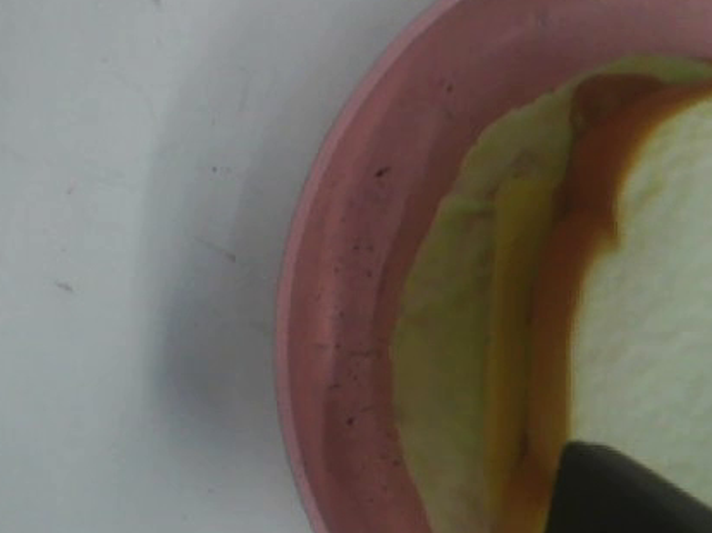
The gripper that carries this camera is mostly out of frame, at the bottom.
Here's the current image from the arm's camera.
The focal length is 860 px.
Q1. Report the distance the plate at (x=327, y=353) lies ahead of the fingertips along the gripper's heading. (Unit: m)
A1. 0.102 metres

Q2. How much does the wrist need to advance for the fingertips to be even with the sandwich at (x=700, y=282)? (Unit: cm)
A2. 7.0 centimetres

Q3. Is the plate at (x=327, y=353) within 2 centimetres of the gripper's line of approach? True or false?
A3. false

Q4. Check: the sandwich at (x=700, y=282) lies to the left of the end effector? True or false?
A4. false

